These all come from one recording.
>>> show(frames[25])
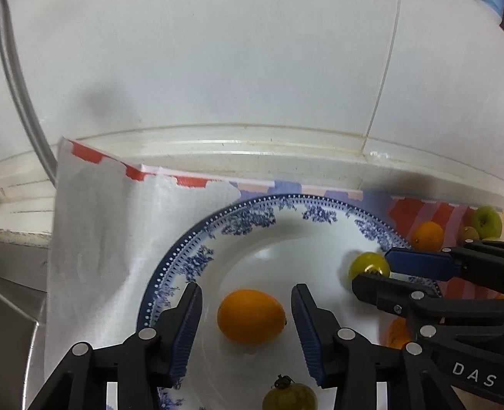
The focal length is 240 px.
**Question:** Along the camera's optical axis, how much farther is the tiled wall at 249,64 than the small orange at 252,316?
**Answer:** 51 millimetres

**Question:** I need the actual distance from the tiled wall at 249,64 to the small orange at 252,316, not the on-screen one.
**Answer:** 164 millimetres

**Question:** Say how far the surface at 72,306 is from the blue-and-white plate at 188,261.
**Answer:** 85 millimetres

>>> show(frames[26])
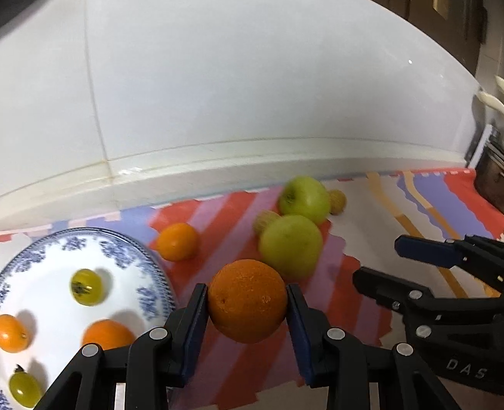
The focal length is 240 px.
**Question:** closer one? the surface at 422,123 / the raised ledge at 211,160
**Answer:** the raised ledge at 211,160

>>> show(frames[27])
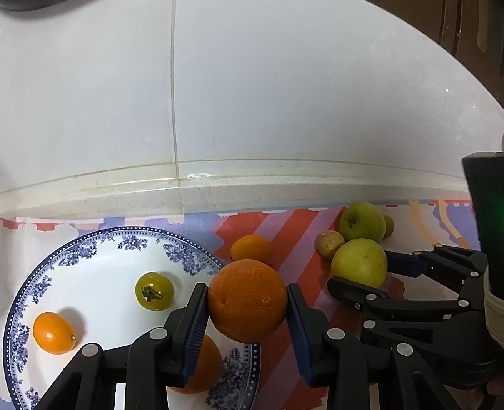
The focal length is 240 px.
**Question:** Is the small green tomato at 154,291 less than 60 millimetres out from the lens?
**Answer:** no

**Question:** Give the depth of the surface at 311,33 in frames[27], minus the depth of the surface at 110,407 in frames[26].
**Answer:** 114 millimetres

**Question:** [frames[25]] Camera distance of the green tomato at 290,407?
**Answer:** 80 millimetres

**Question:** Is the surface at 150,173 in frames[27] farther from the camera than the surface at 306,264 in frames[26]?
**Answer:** yes

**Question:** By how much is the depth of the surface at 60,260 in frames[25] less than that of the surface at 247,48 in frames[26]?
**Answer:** 80 millimetres

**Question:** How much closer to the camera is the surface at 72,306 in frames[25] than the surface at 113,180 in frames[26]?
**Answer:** 98 millimetres

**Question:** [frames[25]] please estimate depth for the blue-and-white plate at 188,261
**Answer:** 152 millimetres

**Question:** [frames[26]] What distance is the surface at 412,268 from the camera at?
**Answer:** 199 millimetres

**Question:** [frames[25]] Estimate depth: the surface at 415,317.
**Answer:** 80 millimetres

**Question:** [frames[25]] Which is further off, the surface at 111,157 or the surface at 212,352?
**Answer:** the surface at 111,157

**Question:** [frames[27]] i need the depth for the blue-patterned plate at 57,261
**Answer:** 164 millimetres

